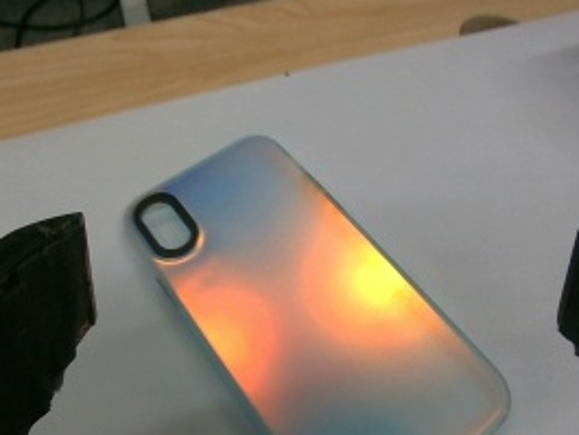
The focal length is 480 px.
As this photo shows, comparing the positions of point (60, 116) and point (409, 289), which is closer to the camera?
point (409, 289)

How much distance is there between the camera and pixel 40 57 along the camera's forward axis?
0.919 feet

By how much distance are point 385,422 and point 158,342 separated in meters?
0.082

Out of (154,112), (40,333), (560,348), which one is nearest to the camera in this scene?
(40,333)

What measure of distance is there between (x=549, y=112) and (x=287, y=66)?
0.145m

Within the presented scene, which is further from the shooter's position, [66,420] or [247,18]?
[247,18]

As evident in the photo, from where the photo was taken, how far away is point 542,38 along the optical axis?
27.5cm

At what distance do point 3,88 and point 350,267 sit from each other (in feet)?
0.729

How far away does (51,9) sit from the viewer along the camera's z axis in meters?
1.315

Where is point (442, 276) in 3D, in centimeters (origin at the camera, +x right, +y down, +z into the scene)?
(6.0, 2.3, 18.7)

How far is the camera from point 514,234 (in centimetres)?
19.9

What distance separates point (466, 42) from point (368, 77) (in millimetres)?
67

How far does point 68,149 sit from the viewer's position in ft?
0.707

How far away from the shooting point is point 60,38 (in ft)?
4.114

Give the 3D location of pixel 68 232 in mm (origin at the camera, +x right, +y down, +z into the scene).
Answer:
(-38, 3, 80)

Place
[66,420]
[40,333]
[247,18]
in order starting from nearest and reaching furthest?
1. [40,333]
2. [66,420]
3. [247,18]

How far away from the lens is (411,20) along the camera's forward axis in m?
0.314

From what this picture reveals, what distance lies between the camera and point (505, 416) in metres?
0.159

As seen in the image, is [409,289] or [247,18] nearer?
[409,289]

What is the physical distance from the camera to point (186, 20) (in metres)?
0.306

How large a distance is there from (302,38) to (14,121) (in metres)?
0.174

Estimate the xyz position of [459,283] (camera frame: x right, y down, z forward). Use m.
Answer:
(0.066, 0.026, 0.186)

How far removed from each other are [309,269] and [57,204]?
0.110 m
